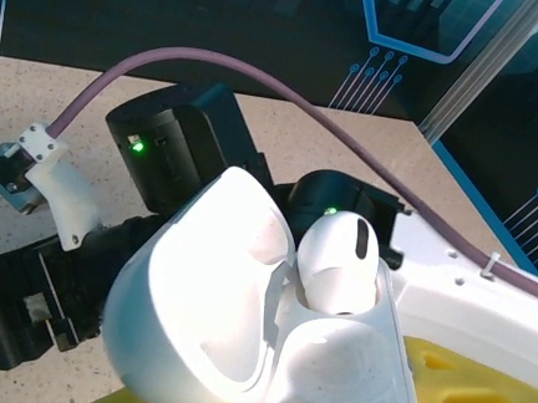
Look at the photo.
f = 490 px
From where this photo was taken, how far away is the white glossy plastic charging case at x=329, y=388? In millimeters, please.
The white glossy plastic charging case at x=329, y=388 sits 63 mm from the camera.
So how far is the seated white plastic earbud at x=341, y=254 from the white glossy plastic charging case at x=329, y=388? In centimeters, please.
distance from the seated white plastic earbud at x=341, y=254 to the white glossy plastic charging case at x=329, y=388 is roughly 2.3 cm
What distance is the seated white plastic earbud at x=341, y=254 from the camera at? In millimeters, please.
In this image, the depth of the seated white plastic earbud at x=341, y=254 is roughly 81 mm.
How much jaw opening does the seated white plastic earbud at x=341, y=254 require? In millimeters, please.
The real width of the seated white plastic earbud at x=341, y=254 is roughly 14 mm.
